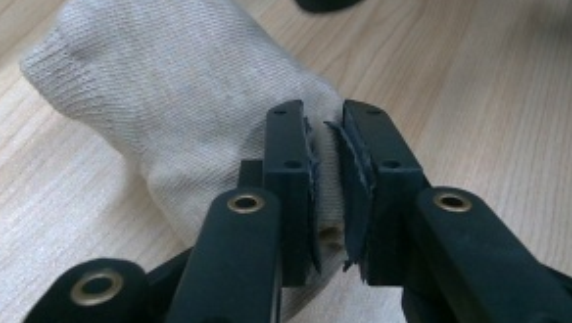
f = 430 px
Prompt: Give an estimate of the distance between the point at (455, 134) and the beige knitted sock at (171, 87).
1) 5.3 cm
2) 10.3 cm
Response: 2

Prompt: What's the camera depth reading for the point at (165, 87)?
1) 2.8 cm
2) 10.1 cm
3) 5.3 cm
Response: 2

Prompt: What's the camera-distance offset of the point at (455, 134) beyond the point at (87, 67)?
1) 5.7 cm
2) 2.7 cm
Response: 1

